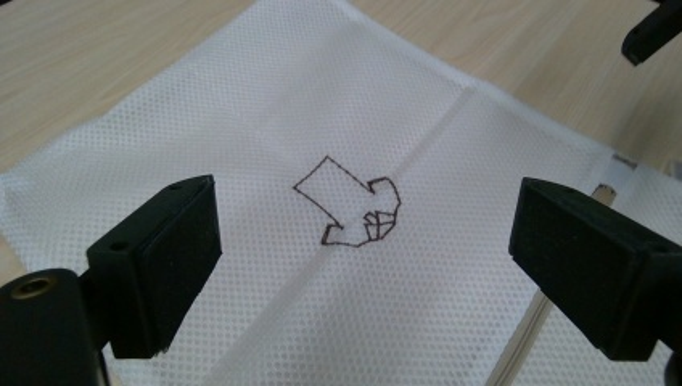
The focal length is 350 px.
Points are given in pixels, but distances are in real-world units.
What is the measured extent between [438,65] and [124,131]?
24.8 cm

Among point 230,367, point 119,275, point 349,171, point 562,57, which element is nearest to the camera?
point 119,275

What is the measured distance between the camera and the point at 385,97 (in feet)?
0.884

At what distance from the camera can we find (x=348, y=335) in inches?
7.38

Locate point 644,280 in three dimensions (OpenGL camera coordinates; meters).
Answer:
(0.054, -0.016, -0.062)

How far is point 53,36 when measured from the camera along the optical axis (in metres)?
0.299

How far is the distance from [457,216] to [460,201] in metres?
0.011

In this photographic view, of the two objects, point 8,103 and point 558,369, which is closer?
point 558,369

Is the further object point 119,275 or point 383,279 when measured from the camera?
point 383,279

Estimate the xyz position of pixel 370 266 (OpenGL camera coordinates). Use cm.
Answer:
(1.7, -4.3, -20.5)

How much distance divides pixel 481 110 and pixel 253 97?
0.575 feet

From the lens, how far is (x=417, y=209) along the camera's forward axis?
0.223m

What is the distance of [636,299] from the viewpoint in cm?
6.3

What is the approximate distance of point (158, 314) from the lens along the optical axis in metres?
0.069

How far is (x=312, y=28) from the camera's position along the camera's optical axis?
0.311m

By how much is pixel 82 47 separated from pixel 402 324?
0.335 metres

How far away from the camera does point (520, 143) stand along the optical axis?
251 mm

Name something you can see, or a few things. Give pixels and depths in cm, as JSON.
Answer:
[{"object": "outlined arrow", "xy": [346, 211], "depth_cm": 22.2}]
